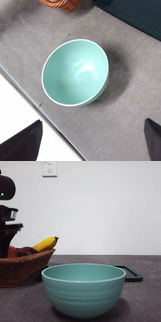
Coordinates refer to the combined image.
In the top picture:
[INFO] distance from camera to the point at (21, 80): 446 millimetres.
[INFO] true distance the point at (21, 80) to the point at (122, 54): 220 millimetres.
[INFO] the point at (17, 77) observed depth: 454 millimetres.
